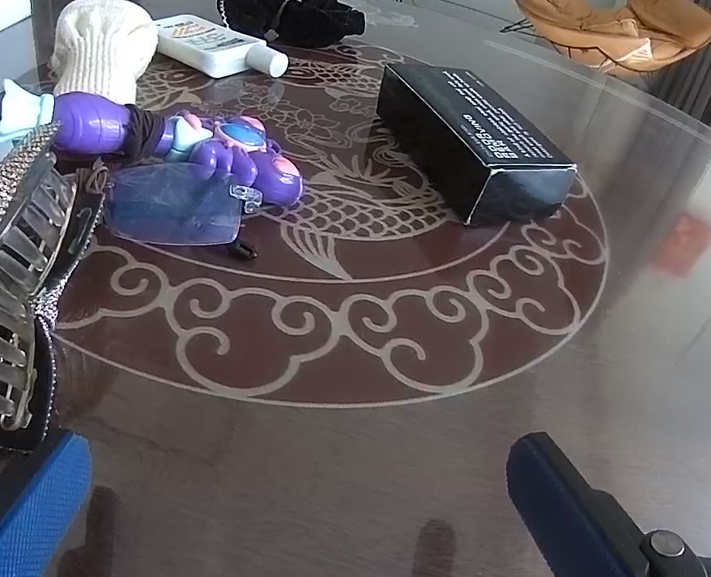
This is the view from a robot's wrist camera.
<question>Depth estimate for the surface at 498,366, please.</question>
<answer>~6.9 inches.</answer>
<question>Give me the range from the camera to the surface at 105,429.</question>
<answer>~4.9 inches.</answer>
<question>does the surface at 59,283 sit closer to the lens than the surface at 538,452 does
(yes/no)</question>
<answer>No.</answer>
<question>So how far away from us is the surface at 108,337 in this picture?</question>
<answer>~5.8 inches.</answer>
